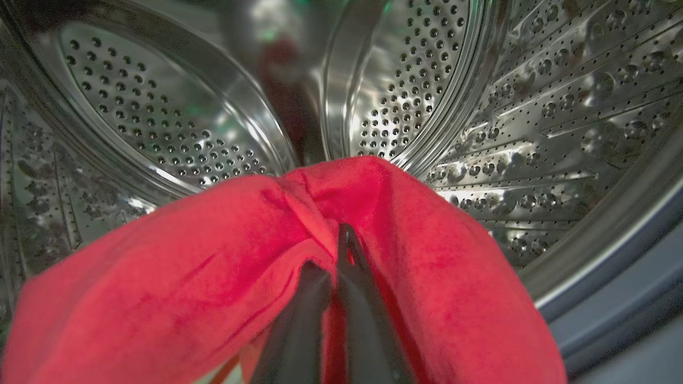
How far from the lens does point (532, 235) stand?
22.2 centimetres

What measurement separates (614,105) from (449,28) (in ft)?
0.595

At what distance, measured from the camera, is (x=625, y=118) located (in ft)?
0.593

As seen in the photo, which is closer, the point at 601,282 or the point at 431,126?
the point at 601,282

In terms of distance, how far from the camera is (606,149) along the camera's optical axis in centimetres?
19.0

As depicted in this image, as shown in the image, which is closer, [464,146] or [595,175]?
[595,175]

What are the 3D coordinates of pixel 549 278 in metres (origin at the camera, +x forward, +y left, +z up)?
(0.113, -0.093, -0.042)

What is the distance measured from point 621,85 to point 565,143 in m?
0.056

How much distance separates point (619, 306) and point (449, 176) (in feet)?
0.808

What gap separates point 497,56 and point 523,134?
0.335ft

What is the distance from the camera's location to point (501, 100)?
28.3 cm

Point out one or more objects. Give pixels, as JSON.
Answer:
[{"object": "clothes", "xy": [213, 267]}, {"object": "steel perforated drum", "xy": [160, 134]}]

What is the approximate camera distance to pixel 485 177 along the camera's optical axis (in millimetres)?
283

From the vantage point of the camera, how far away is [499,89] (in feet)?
0.943

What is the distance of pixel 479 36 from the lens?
293mm

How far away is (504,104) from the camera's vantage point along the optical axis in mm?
280

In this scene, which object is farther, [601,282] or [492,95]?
[492,95]

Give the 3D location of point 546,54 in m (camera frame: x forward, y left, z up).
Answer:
(0.239, -0.195, 0.125)
